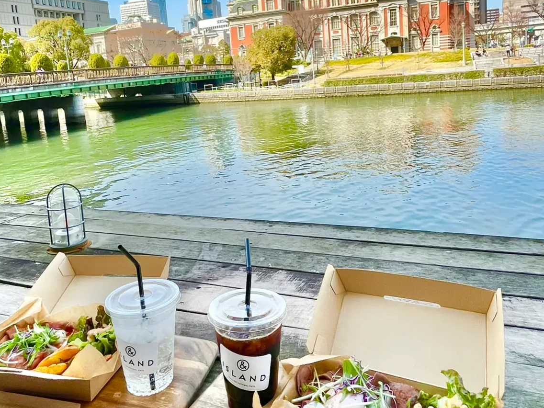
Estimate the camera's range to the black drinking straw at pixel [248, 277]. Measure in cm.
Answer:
59.8
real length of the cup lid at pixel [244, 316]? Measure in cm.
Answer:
7.8
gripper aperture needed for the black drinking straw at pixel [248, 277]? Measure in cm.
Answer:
0.6
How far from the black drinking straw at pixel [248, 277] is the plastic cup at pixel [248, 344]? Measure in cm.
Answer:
6.7
